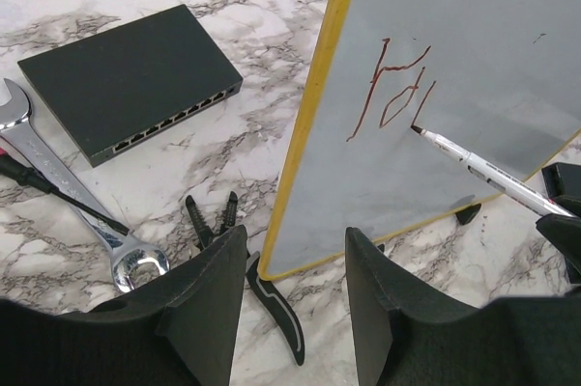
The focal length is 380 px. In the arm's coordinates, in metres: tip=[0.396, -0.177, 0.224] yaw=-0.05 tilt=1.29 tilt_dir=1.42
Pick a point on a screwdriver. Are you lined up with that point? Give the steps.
Screwdriver: pixel (26, 176)
Going straight down, the gripper lands at: (224, 297)
Gap right in the picture ~ -0.160 m
Gap up in the picture ~ 0.080 m
Picture right, in the arm's axes = (cos(yaw), sin(yaw)) = (cos(-0.05), sin(-0.05)) = (0.999, -0.050)
Picture up, in the arm's axes = (-sin(yaw), cos(yaw)) = (0.050, 0.999)
Move = gap right * picture right + gap up * picture up = -0.160 * (0.999, -0.050) + 0.080 * (0.050, 0.999) = (-0.156, 0.088) m
Target = tip + move = (0.396, -0.177) + (-0.156, 0.088) = (0.240, -0.089) m
Length of the move = sqrt((-0.156)**2 + 0.088**2) = 0.179 m
Lined up (within 0.02 m)? 0.179 >= 0.02, so no
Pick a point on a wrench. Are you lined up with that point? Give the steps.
Wrench: pixel (128, 251)
Going straight down, the gripper lands at: (224, 297)
Gap right in the picture ~ -0.081 m
Gap up in the picture ~ 0.031 m
Picture right, in the arm's axes = (cos(yaw), sin(yaw)) = (cos(-0.05), sin(-0.05)) = (0.999, -0.050)
Picture up, in the arm's axes = (-sin(yaw), cos(yaw)) = (0.050, 0.999)
Move = gap right * picture right + gap up * picture up = -0.081 * (0.999, -0.050) + 0.031 * (0.050, 0.999) = (-0.079, 0.035) m
Target = tip + move = (0.396, -0.177) + (-0.079, 0.035) = (0.317, -0.142) m
Length of the move = sqrt((-0.079)**2 + 0.035**2) = 0.086 m
Lined up (within 0.02 m)? 0.086 >= 0.02, so no
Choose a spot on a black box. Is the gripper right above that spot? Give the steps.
Black box: pixel (117, 86)
Going straight down, the gripper lands at: (224, 297)
Gap right in the picture ~ -0.113 m
Gap up in the picture ~ 0.170 m
Picture right, in the arm's axes = (cos(yaw), sin(yaw)) = (cos(-0.05), sin(-0.05)) = (0.999, -0.050)
Picture up, in the arm's axes = (-sin(yaw), cos(yaw)) = (0.050, 0.999)
Move = gap right * picture right + gap up * picture up = -0.113 * (0.999, -0.050) + 0.170 * (0.050, 0.999) = (-0.104, 0.175) m
Target = tip + move = (0.396, -0.177) + (-0.104, 0.175) = (0.292, -0.002) m
Length of the move = sqrt((-0.104)**2 + 0.175**2) = 0.204 m
Lined up (within 0.02 m)? 0.204 >= 0.02, so no
